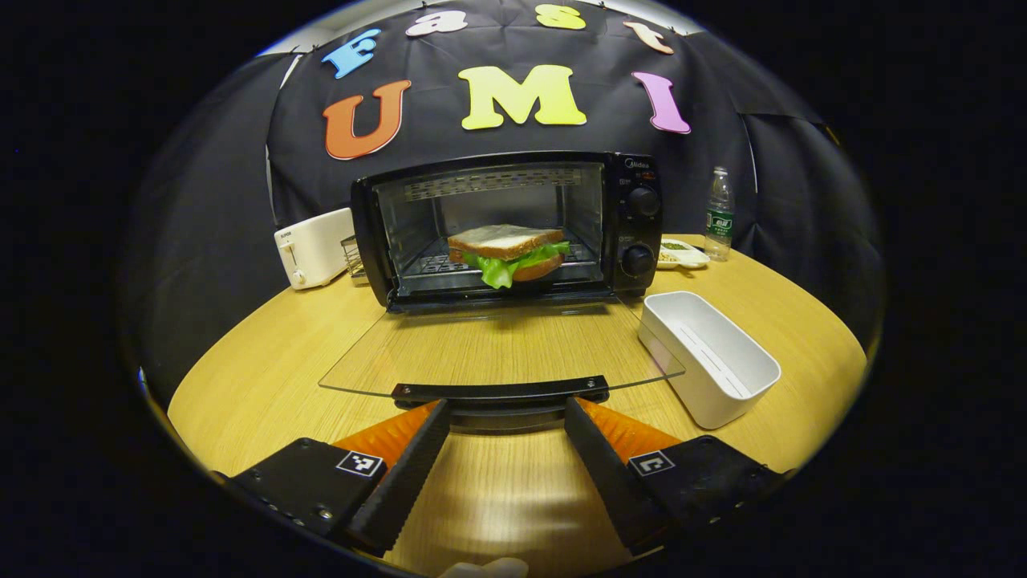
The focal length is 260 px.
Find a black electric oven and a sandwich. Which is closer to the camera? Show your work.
Black electric oven: at (586, 193), depth: about 26.8 cm
Sandwich: at (515, 254), depth: about 23.2 cm
Compare the depths: 23.2 < 26.8
Closer to the camera: sandwich
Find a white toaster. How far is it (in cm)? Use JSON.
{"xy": [308, 242], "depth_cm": 36.6}
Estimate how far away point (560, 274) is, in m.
0.276
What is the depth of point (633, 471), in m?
0.060
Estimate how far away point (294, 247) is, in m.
0.357
